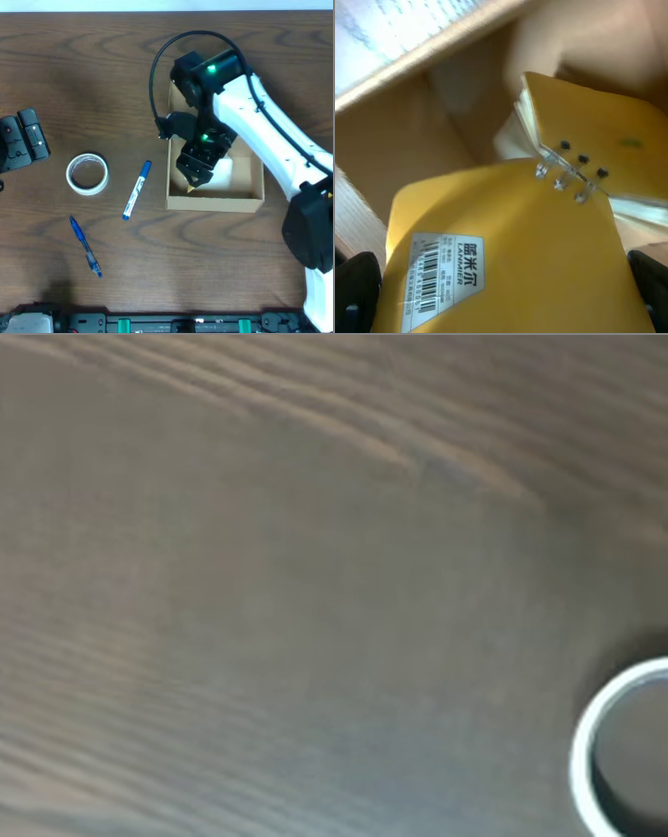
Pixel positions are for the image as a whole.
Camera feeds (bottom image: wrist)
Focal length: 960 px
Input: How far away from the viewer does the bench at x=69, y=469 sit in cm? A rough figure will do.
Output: 46 cm
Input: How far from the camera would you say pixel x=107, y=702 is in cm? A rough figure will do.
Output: 44 cm
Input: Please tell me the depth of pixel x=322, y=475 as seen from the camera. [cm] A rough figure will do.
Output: 45 cm
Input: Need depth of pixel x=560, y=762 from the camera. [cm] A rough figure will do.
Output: 40 cm
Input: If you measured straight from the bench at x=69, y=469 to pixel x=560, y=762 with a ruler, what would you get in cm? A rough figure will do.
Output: 25 cm
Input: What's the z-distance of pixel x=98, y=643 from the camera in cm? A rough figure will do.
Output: 45 cm
